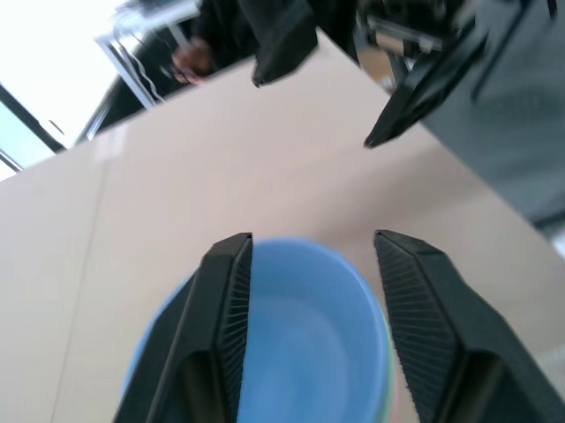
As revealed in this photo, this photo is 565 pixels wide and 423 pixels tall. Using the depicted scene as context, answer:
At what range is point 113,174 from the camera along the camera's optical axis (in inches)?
19.62

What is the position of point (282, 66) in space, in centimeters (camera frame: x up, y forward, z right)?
(7.8, 18.5, 0.0)

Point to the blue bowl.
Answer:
[291, 353]

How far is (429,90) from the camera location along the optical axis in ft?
0.568

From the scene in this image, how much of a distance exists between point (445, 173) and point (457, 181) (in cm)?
1.4

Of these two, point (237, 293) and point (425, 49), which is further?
point (425, 49)

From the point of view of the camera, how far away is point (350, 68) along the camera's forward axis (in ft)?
1.473

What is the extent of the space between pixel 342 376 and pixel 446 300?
0.498ft

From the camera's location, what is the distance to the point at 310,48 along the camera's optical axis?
19.0cm

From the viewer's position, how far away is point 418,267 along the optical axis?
0.073 m

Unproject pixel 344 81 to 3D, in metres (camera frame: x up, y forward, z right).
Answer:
(0.165, 0.434, 0.078)

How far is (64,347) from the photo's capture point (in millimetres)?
321

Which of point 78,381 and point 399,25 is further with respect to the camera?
point 78,381

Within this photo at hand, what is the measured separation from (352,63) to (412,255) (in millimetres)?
435

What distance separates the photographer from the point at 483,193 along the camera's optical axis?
27.2cm

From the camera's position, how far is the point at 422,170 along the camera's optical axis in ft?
1.006

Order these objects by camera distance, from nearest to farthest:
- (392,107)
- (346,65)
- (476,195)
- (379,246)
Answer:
(379,246) < (392,107) < (476,195) < (346,65)

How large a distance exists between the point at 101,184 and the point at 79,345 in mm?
252
